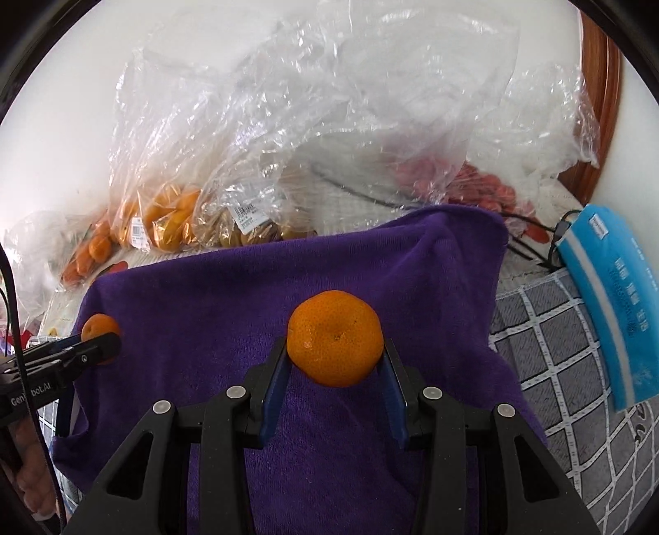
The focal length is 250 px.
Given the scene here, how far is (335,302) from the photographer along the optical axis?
108 millimetres

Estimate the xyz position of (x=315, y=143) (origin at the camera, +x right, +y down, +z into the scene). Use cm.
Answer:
(-1.3, -9.1, 15.0)

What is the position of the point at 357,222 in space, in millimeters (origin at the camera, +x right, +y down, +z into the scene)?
(18, -46, 197)

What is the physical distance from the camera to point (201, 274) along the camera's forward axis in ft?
0.58

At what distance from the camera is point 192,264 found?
6.79 inches

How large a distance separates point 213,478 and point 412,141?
0.18m

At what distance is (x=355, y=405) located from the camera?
0.13 meters

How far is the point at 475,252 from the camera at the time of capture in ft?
0.50

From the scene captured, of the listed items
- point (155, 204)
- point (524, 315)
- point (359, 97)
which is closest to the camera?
point (359, 97)

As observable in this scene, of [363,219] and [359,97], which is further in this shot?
[363,219]

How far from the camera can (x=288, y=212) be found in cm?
19.0

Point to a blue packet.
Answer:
(614,296)

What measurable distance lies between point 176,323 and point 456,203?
0.24 metres

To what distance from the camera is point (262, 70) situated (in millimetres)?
142

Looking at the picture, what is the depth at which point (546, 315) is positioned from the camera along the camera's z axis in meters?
0.13

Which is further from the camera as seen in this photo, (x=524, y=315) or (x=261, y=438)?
(x=524, y=315)

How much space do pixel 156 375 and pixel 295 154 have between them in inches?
7.63

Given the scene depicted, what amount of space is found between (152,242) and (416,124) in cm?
26.5
